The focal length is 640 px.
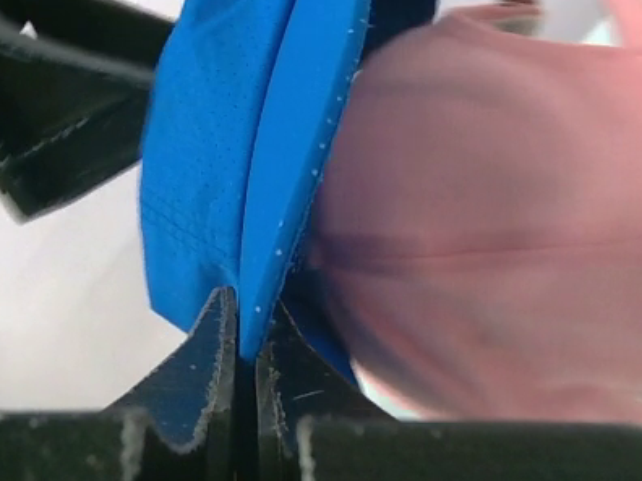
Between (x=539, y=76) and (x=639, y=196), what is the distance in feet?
0.161

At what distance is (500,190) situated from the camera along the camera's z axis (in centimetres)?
21.0

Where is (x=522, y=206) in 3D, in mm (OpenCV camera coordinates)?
(63, -11, 208)

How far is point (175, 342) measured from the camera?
0.755 meters

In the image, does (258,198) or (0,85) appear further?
(0,85)

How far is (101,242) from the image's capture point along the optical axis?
692mm

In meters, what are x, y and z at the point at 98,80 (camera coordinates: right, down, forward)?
(-0.081, -0.058, 0.222)

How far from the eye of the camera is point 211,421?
7.5 cm

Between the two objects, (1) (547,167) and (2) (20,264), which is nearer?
(1) (547,167)

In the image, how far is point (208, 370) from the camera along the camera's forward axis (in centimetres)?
9.4

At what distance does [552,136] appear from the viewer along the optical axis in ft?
0.686

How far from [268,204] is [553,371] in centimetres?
13.6

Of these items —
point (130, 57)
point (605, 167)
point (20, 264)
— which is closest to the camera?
point (605, 167)

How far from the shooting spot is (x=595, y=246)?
0.670 feet

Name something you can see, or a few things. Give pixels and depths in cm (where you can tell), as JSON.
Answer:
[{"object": "blue cap", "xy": [247, 115]}, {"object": "pink cap", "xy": [522, 212], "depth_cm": 20.8}]

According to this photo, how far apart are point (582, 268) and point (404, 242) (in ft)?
0.180

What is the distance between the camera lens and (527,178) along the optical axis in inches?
8.21

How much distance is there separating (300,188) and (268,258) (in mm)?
13
